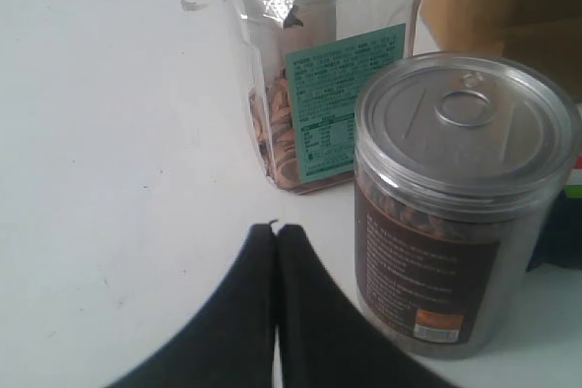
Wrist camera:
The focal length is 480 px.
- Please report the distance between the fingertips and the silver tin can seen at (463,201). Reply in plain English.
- Around 6.8 cm to the silver tin can seen at (463,201).
